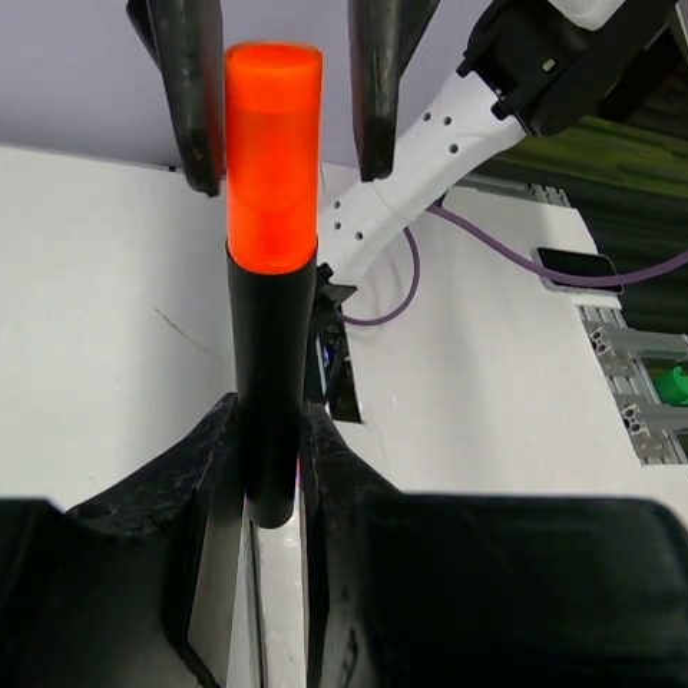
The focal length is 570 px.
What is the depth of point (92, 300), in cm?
59.4
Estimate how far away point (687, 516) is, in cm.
68.9
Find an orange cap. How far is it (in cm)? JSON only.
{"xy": [271, 78], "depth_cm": 8.1}
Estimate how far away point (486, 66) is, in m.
0.41
